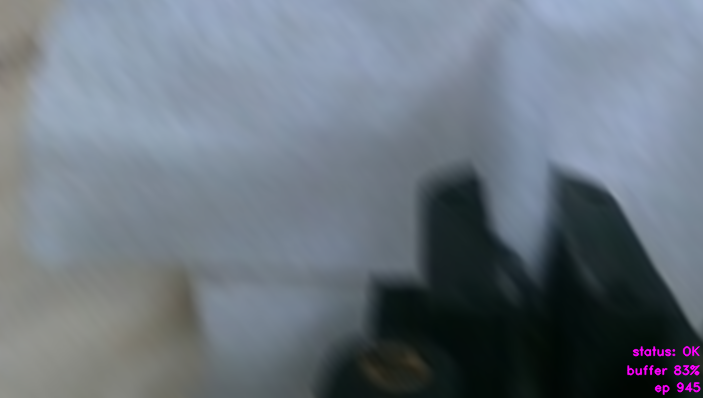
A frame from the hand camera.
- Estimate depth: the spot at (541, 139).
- It's 10.5 centimetres away.
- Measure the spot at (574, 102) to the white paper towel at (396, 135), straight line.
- Best guess: 3.0 centimetres.
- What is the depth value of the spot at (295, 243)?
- It's about 13.1 centimetres away.
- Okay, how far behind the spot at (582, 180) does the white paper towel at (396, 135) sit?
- 3.1 centimetres farther.
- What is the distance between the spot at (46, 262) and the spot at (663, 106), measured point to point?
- About 10.2 centimetres apart.
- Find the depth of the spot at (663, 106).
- I'd say 12.2 centimetres.
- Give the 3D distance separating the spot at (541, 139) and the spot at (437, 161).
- It comes to 3.1 centimetres.
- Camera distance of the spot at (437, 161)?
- It's roughly 13.4 centimetres from the lens.
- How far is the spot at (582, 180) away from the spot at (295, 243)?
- They're about 4.9 centimetres apart.
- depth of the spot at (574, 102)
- 12.3 centimetres.
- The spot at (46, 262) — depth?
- Approximately 13.6 centimetres.
